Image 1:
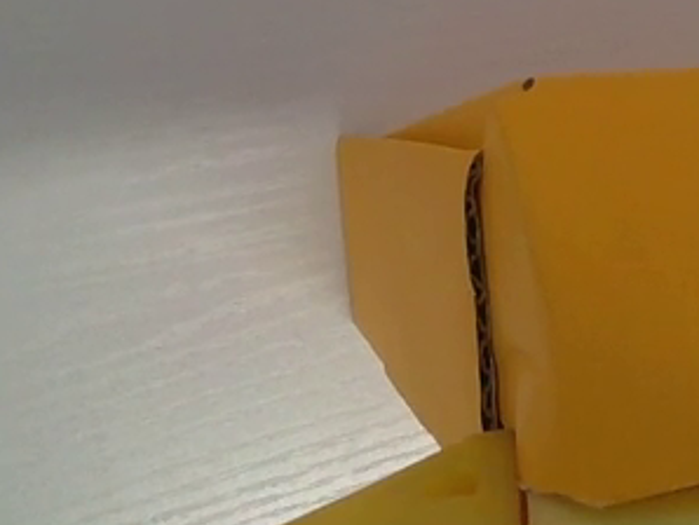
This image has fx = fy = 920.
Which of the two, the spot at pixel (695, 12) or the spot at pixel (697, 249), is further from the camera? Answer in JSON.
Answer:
{"answer": "spot at pixel (695, 12)"}
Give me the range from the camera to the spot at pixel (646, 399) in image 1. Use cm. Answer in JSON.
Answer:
{"answer_cm": 8.4}
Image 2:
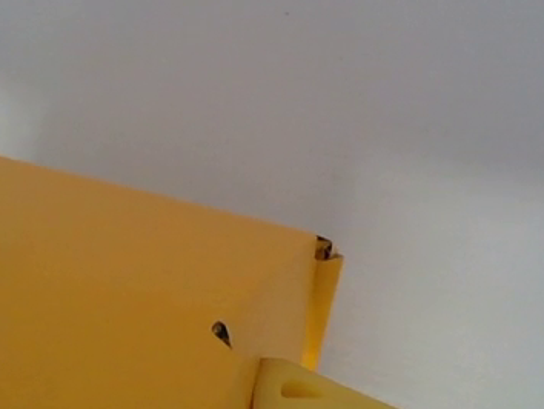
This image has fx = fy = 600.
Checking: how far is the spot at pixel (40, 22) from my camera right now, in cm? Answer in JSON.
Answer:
{"answer_cm": 26.7}
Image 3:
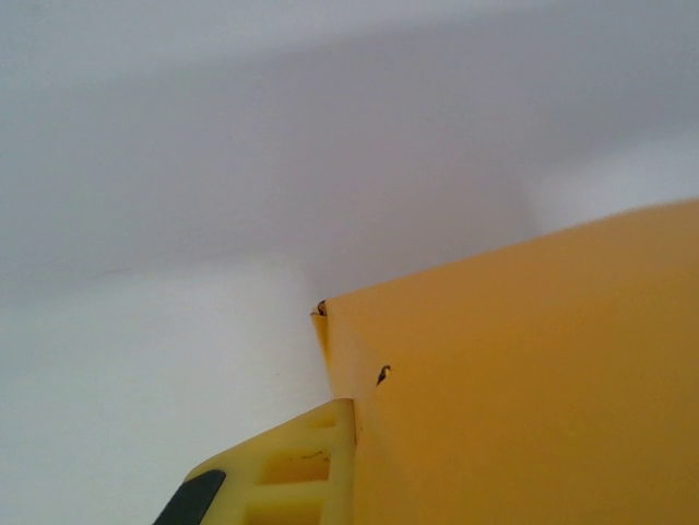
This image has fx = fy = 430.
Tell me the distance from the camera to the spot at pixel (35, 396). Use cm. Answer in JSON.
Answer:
{"answer_cm": 21.0}
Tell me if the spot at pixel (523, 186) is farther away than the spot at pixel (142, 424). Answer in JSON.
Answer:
{"answer": true}
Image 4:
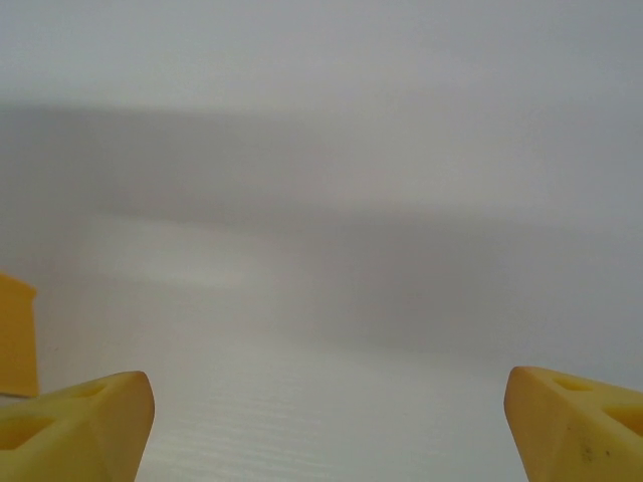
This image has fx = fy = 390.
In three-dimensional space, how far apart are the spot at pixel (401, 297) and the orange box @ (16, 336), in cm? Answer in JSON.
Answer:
{"answer_cm": 23.3}
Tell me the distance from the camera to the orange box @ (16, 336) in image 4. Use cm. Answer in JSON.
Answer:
{"answer_cm": 23.3}
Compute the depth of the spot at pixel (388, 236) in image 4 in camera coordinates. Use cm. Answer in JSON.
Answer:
{"answer_cm": 25.9}
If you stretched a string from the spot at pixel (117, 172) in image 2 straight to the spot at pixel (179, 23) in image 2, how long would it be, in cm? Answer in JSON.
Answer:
{"answer_cm": 7.1}
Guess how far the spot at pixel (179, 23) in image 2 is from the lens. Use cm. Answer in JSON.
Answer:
{"answer_cm": 25.9}
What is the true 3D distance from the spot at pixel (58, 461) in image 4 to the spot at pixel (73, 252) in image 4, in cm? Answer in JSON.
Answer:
{"answer_cm": 24.3}
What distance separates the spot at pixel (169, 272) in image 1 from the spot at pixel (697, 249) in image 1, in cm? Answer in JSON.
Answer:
{"answer_cm": 11.9}
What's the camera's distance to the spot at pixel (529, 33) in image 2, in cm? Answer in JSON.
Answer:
{"answer_cm": 24.1}
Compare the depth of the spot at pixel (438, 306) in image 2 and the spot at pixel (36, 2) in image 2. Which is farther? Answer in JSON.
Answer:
{"answer": "spot at pixel (36, 2) in image 2"}
